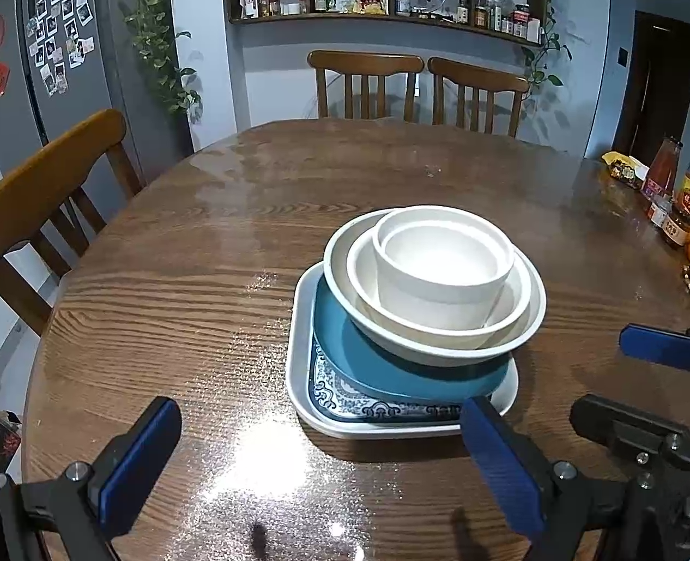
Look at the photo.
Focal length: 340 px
- The spot at pixel <381, 492> or the spot at pixel <356, 71>: which one is farther away from the camera?
- the spot at pixel <356, 71>
- Give me the depth of the spot at pixel <429, 414>.
- approximately 18.1 cm
- the spot at pixel <229, 365> vs the spot at pixel <57, 148>, which is further away
- the spot at pixel <57, 148>
- Quick sanity check: the spot at pixel <65, 184> more than 20 cm out from the camera? Return a boolean.
- true
- distance camera the spot at pixel <295, 34>
- approximately 113.5 cm
- How far do you reckon the spot at pixel <356, 71> is from the spot at pixel <57, 148>?
- approximately 106.6 cm
